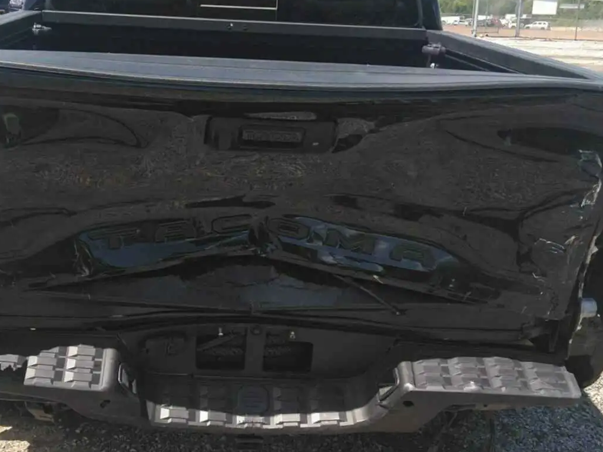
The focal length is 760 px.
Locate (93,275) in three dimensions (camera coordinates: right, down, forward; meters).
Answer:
(-0.69, 0.16, 2.45)

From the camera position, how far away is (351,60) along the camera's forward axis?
4.59 m

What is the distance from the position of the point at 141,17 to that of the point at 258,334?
2434 millimetres

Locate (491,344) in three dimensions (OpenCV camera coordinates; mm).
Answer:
(671, 424, 2767)

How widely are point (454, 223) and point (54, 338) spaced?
55.3 inches

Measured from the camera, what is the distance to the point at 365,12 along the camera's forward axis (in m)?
4.59

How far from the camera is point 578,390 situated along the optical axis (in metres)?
2.65

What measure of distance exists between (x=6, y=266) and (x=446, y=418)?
1766 mm

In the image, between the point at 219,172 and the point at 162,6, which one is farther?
the point at 162,6

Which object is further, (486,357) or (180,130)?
(486,357)

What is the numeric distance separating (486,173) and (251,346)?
0.98 meters

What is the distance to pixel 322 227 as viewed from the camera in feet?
8.15

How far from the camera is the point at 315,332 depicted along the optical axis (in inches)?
106

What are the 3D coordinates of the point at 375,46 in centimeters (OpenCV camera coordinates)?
(43, -105, 459)

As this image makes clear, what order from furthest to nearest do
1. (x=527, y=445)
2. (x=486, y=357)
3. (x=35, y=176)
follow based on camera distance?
1. (x=527, y=445)
2. (x=486, y=357)
3. (x=35, y=176)

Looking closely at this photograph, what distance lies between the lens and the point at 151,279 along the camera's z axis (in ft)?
8.24

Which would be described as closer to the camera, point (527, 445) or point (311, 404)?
point (311, 404)

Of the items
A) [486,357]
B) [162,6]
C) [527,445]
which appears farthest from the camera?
[162,6]

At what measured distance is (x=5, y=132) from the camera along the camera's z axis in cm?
224

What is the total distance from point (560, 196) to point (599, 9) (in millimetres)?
38890

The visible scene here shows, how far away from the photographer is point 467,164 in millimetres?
2459

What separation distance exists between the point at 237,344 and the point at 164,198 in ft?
2.12

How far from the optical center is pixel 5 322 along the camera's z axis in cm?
253
